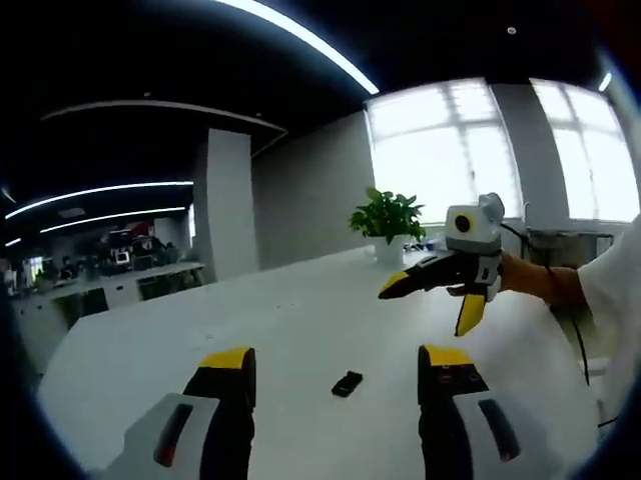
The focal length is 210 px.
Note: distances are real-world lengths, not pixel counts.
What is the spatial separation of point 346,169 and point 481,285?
107.81 inches

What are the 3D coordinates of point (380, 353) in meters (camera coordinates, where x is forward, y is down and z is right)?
(0.286, 0.151, 0.074)

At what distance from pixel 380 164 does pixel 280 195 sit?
185.2cm

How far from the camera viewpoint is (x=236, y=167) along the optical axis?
2749 mm

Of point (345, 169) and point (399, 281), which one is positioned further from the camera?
point (345, 169)

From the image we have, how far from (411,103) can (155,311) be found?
295.2 cm

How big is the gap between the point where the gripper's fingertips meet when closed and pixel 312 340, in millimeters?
250

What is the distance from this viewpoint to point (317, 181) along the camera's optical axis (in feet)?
9.872

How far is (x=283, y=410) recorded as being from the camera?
183 mm

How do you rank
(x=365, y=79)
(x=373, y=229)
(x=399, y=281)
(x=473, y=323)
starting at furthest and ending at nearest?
(x=365, y=79) → (x=373, y=229) → (x=399, y=281) → (x=473, y=323)

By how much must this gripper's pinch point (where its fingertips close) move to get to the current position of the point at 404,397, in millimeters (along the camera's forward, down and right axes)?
(60, 110, 84)

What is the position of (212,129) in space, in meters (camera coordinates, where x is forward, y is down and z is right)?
(2.349, -1.791, -1.709)

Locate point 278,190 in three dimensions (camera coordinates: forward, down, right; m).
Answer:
(3.566, -1.100, -0.912)

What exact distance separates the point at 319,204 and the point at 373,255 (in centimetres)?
195.9

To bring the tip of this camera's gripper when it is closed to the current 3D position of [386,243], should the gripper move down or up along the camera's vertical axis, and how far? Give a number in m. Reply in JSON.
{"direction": "up", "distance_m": 0.093}

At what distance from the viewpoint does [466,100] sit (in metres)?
1.576

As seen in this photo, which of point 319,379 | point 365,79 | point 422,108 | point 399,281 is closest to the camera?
point 319,379

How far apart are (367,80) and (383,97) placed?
1.885ft

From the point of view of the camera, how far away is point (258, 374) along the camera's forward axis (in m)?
0.252

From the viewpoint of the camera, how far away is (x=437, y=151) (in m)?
1.984

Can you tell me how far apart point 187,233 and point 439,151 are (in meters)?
5.582

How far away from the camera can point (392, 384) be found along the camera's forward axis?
0.212 m

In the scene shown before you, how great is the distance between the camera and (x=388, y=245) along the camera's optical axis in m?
0.897

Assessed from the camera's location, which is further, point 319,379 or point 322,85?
point 322,85

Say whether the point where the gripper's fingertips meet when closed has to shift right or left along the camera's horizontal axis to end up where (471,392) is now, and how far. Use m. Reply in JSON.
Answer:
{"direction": "right", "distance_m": 0.058}

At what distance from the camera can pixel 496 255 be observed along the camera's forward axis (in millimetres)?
227
